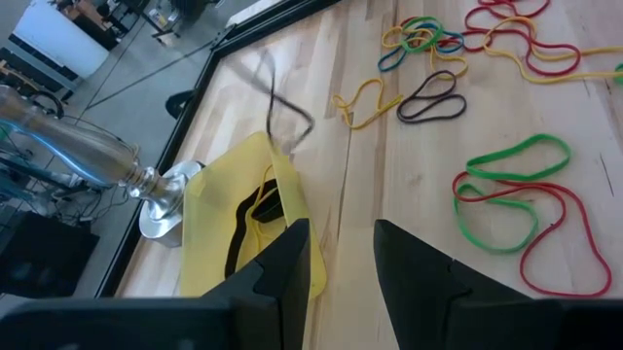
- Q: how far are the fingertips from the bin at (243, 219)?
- Around 287 mm, I'd say.
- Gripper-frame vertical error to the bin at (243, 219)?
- It's 120 mm down in the gripper's frame.
